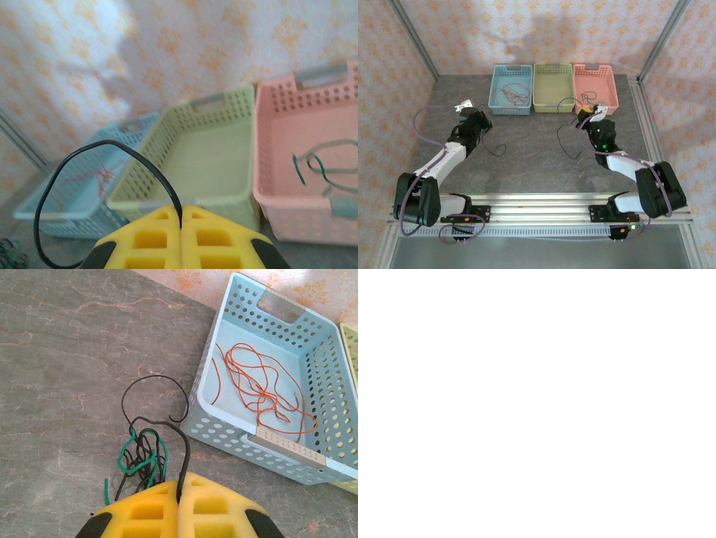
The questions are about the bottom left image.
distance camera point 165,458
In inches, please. 9.7 inches
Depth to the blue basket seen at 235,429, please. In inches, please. 8.9 inches
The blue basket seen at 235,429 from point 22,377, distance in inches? 9.7 inches
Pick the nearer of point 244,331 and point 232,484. point 232,484
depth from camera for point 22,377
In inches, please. 9.9 inches
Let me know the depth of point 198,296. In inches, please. 17.0 inches
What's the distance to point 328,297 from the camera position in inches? 14.8 inches
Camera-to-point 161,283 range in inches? 16.9 inches
